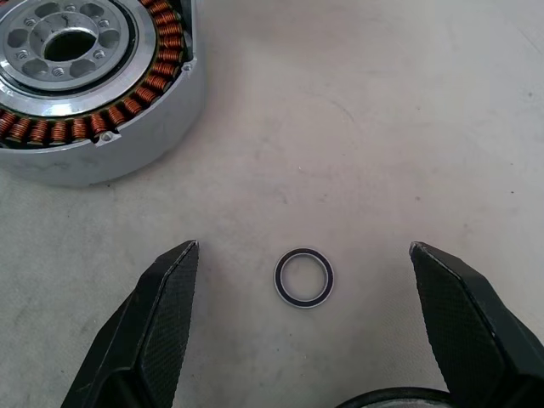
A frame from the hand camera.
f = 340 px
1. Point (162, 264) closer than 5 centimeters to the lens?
No.
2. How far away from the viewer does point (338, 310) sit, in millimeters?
109 millimeters.
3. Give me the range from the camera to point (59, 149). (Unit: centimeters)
9.3 centimeters.
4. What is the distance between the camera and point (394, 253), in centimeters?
11.7 centimeters.
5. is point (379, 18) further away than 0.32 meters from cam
No.
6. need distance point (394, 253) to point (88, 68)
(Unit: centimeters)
12.2 centimeters.
